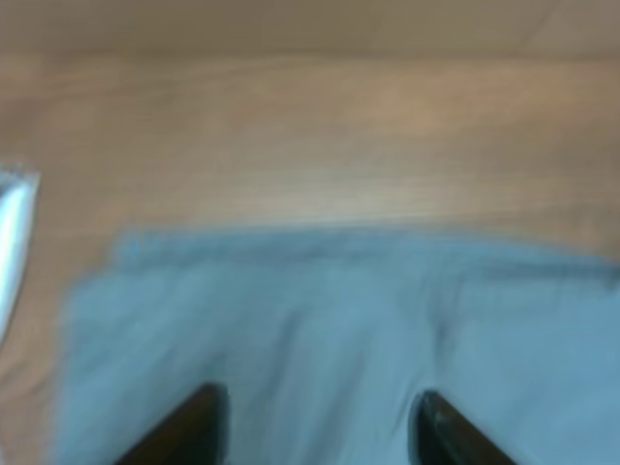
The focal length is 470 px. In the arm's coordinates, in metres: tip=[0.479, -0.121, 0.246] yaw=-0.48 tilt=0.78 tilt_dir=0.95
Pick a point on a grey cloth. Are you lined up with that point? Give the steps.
Grey cloth: pixel (587, 353)
Spot straight below the gripper: (271, 395)
Error right in the picture ≈ 0.250 m
Error up in the picture ≈ 0.031 m
Picture right, in the arm's axes = (cos(yaw), sin(yaw)) = (cos(-0.48), sin(-0.48)) = (0.887, -0.462)
Picture up, in the arm's axes = (-sin(yaw), cos(yaw)) = (0.462, 0.887)
Move = error right · picture right + error up · picture up = 0.250 · (0.887, -0.462) + 0.031 · (0.462, 0.887) = (0.236, -0.088) m
Target = tip + move = (0.479, -0.121) + (0.236, -0.088) = (0.715, -0.209) m
Length of the move = √(0.236² + (-0.088)²) = 0.252 m
Lined up (within 0.02 m)? 0.252 ≥ 0.02, so no
